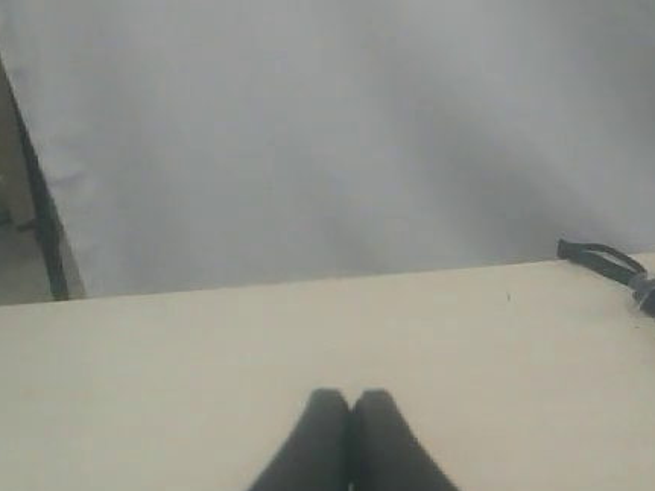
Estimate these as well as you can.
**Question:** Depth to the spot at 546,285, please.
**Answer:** The camera is 680 mm from the spot at 546,285.

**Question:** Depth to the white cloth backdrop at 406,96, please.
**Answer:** The camera is 872 mm from the white cloth backdrop at 406,96.

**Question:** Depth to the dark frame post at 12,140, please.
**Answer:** The camera is 868 mm from the dark frame post at 12,140.

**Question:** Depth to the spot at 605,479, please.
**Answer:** The camera is 425 mm from the spot at 605,479.

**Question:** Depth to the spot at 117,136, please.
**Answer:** The camera is 864 mm from the spot at 117,136.

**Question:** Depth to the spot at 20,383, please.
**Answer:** The camera is 570 mm from the spot at 20,383.

